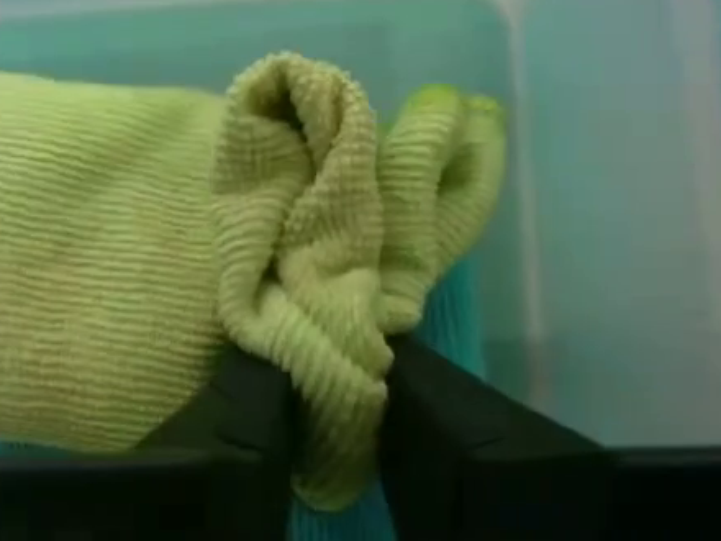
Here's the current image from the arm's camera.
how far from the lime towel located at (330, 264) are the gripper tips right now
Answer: 26 millimeters
